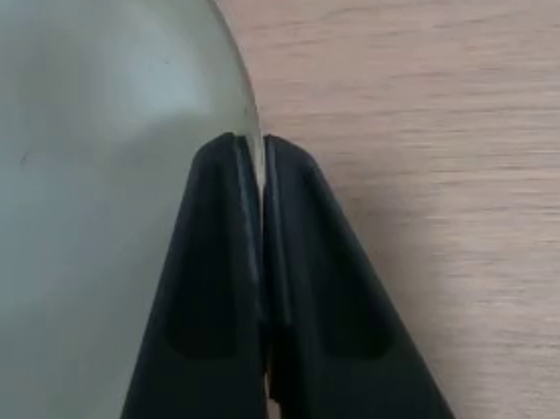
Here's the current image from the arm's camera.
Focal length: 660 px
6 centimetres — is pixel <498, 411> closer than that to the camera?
No
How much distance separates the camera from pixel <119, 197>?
The distance between the lens and pixel <119, 197> is 14.6 centimetres.
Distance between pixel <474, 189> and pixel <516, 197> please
As the crow flies, pixel <474, 189> to pixel <516, 197> is 0.9 centimetres.
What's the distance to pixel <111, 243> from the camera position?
In this image, the depth of pixel <111, 243> is roughly 14.6 centimetres.
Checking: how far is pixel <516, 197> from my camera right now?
The estimated depth of pixel <516, 197> from the camera is 15.4 centimetres.
